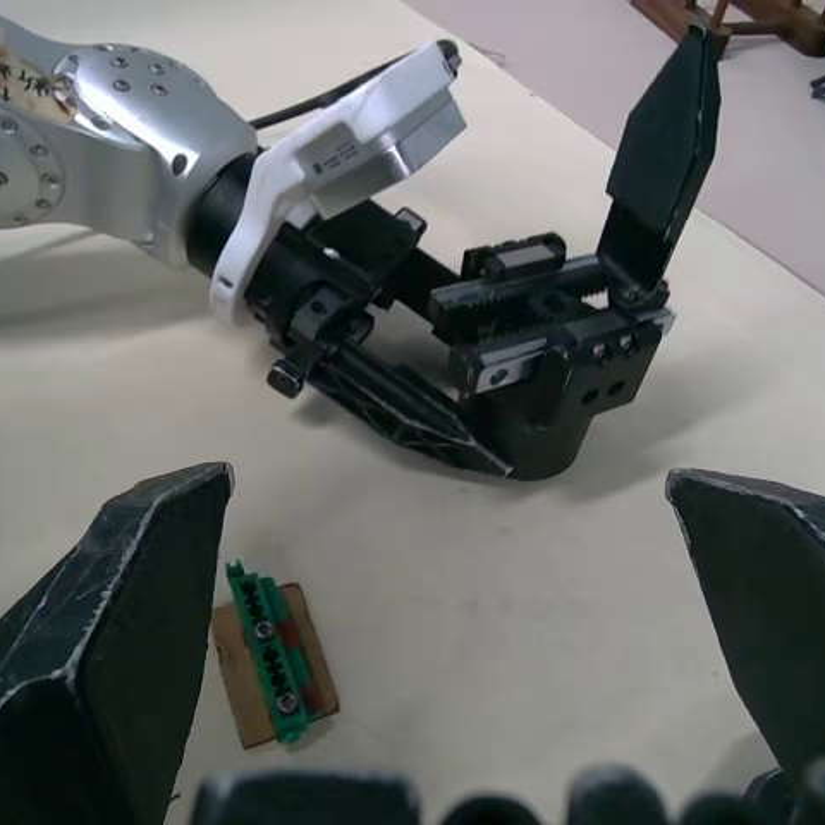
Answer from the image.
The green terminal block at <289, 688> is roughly 1.3 centimetres across.
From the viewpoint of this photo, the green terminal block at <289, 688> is 18.3 centimetres away.
